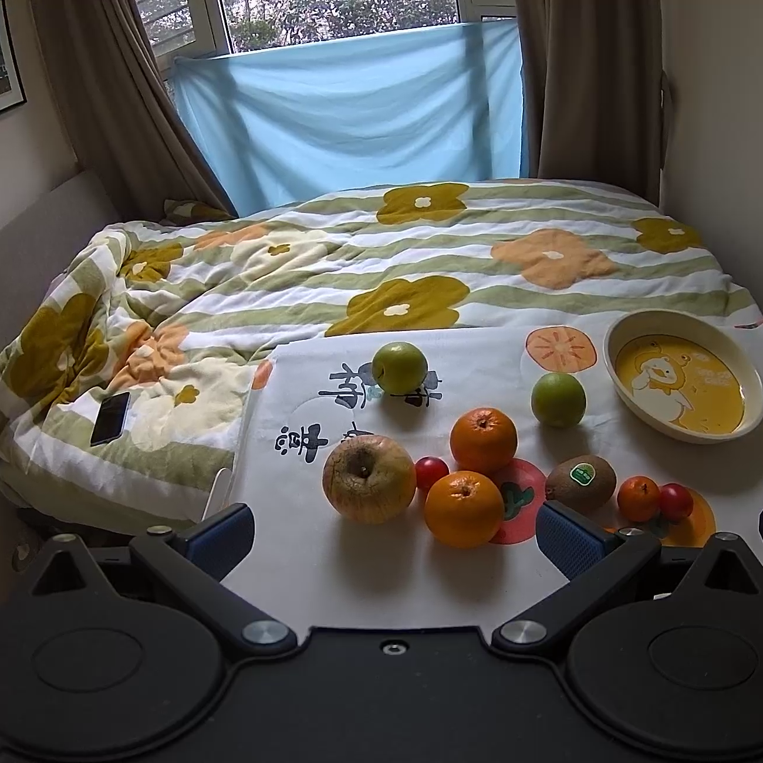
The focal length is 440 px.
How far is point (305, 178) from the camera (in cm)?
154.0
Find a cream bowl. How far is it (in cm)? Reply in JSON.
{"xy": [755, 375], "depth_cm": 36.4}
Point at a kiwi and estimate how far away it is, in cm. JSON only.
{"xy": [581, 484], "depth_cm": 31.6}
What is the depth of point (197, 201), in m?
1.523
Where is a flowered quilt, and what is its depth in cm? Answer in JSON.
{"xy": [343, 257], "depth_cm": 107.6}
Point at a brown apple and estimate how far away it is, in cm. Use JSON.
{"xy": [369, 478], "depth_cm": 32.7}
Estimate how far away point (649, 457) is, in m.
0.361
